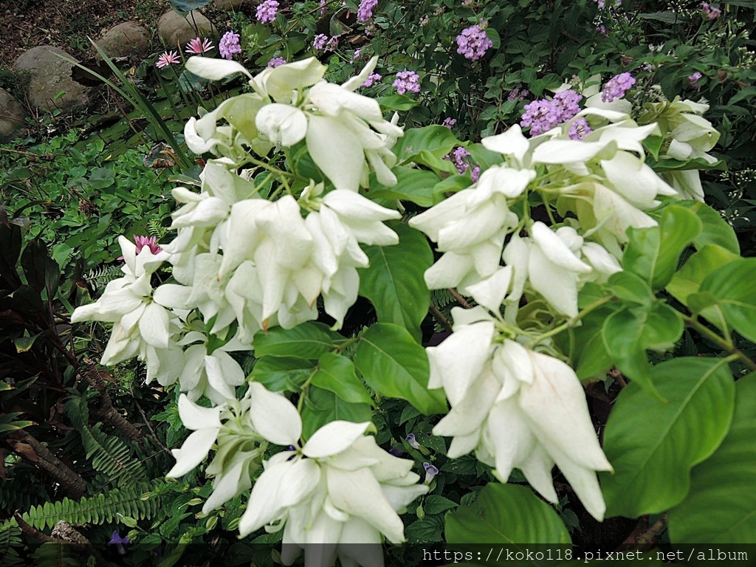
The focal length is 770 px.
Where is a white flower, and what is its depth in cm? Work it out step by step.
Pixel: (515, 410)
Endpoints: (446, 340), (605, 508)
Apparent span = √((605 − 446)² + (508 − 340)²) = 231 px
Actual span ≈ 16.9 cm
Distance from the camera = focal length × actual span / apparent span = 770 × 16.9 / 231 = 56.3 cm
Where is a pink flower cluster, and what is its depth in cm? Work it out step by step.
Pixel: (550, 111)
Endpoints: (521, 125), (582, 96)
Apparent span = √((582 − 521)² + (125 − 96)²) = 68 px
Actual span ≈ 7.5 cm
Distance from the camera = focal length × actual span / apparent span = 770 × 7.5 / 68 = 84.9 cm
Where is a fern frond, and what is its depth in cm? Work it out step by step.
Pixel: (97, 508)
Endpoints: (23, 518), (158, 499)
Apparent span = √((158 − 23)² + (518 − 499)²) = 136 px
Actual span ≈ 17.5 cm
Distance from the camera = focal length × actual span / apparent span = 770 × 17.5 / 136 = 99.1 cm
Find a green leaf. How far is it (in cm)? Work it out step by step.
Pixel: (664, 435)
Endpoints: (608, 516), (716, 359)
Apparent span = √((716 − 608)² + (516 − 359)²) = 191 px
Actual span ≈ 13.9 cm
Distance from the camera = focal length × actual span / apparent span = 770 × 13.9 / 191 = 56.0 cm
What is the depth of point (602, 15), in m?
1.03
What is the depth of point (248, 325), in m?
0.70
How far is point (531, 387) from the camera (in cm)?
55.3
